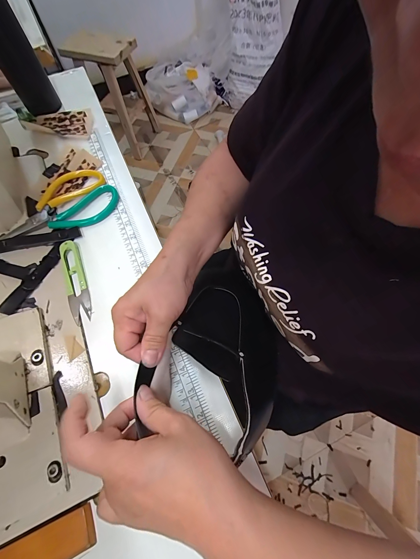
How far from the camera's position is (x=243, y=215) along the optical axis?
0.803ft

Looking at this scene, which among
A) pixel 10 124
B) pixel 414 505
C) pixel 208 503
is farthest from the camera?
pixel 414 505

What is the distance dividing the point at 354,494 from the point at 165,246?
1043 mm

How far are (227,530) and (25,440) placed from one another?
0.212 meters

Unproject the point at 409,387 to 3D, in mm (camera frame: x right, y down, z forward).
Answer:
(138, 75, 176)

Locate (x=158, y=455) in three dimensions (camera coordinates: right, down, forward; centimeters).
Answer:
(-3.2, 11.2, 16.1)

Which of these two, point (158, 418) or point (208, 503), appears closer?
point (208, 503)

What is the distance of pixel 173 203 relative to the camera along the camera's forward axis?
4.396ft

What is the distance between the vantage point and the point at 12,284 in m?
0.322

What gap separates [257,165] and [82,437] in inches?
10.54

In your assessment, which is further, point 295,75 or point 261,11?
point 261,11

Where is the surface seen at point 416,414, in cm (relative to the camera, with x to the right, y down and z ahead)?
(14.6, 9.5, 17.9)

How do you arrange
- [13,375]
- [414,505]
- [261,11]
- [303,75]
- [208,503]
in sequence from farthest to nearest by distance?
[261,11] > [414,505] > [13,375] > [303,75] > [208,503]

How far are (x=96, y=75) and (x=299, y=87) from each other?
1.682m

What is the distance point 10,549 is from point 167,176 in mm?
1448

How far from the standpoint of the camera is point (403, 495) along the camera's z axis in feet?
2.635

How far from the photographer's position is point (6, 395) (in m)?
0.232

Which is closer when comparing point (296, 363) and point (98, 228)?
point (296, 363)

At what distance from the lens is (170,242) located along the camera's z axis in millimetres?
265

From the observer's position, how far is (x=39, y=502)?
0.747 feet

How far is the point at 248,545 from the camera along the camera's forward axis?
0.475 feet

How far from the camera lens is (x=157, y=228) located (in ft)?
4.198

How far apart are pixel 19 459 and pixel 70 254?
9.13 inches
